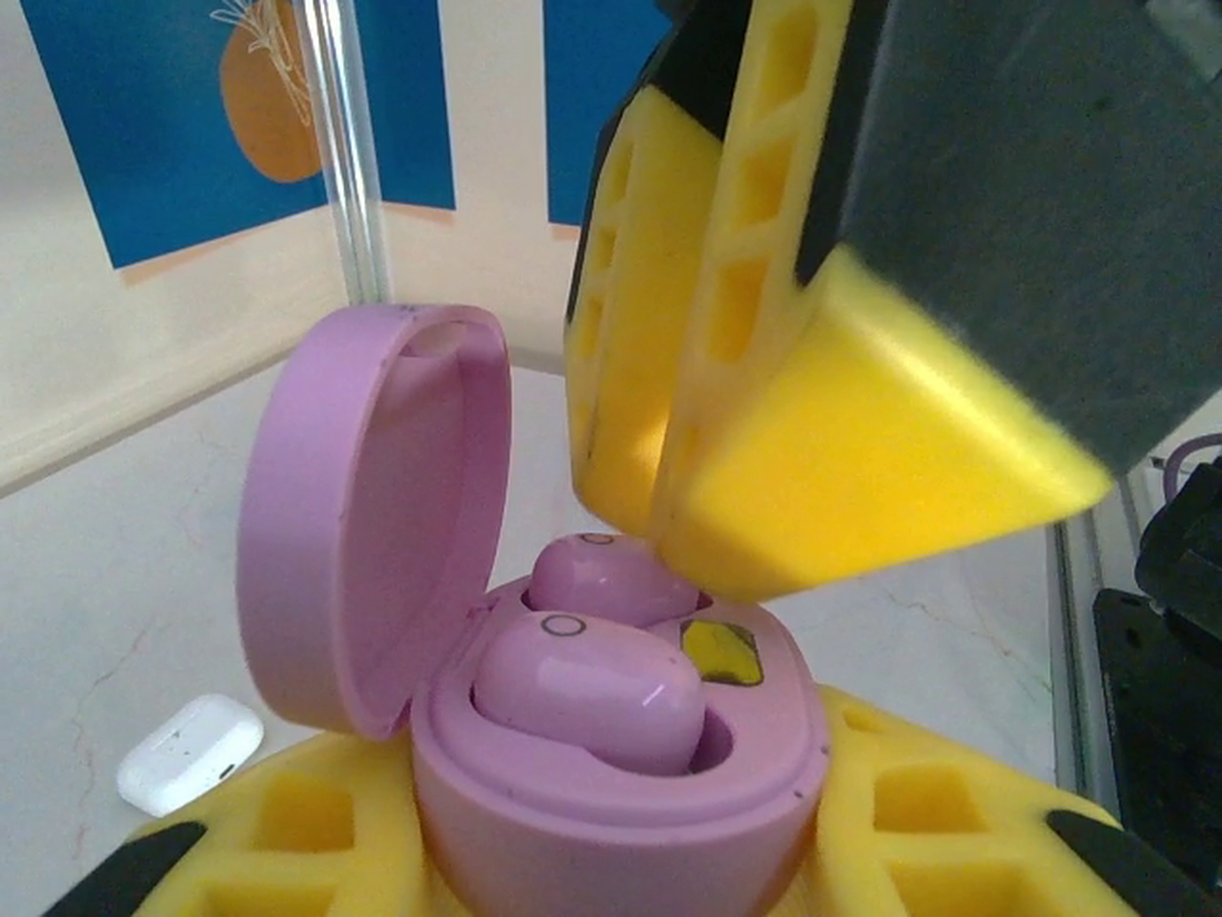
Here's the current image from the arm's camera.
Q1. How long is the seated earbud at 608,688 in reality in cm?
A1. 2.0 cm

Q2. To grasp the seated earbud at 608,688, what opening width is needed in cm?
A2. 1.1 cm

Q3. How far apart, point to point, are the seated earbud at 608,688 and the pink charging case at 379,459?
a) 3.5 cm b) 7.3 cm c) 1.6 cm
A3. a) 3.5 cm

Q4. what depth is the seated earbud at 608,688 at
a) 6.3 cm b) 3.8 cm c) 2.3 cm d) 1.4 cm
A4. a) 6.3 cm

